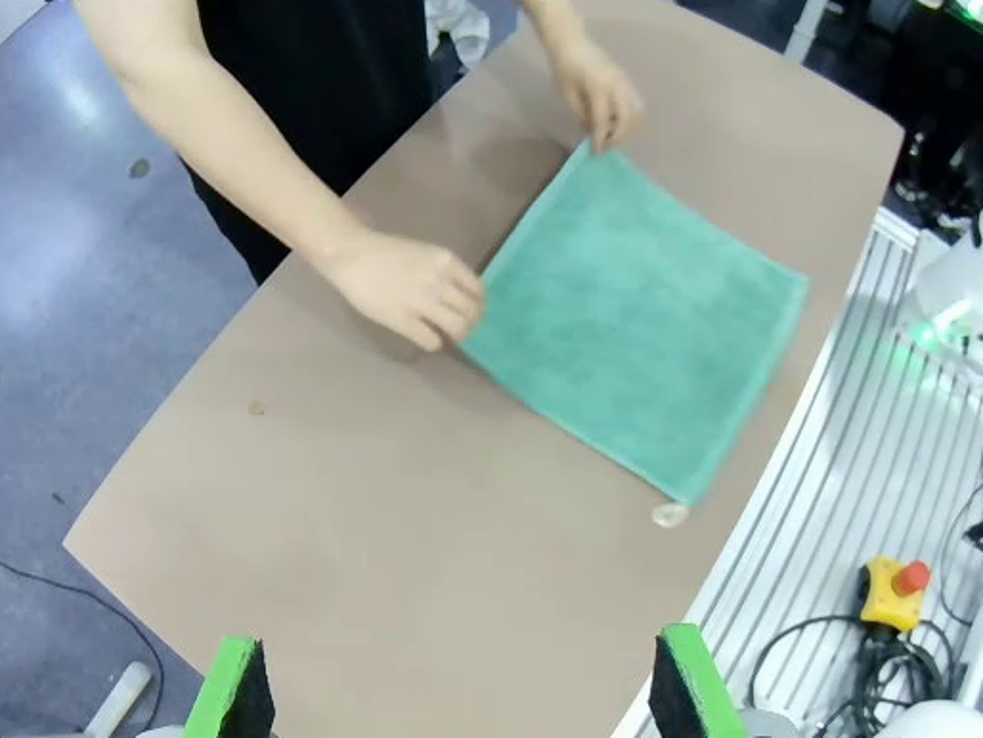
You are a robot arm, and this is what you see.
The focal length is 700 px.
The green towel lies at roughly 757 mm from the camera.
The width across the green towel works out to 336 mm.
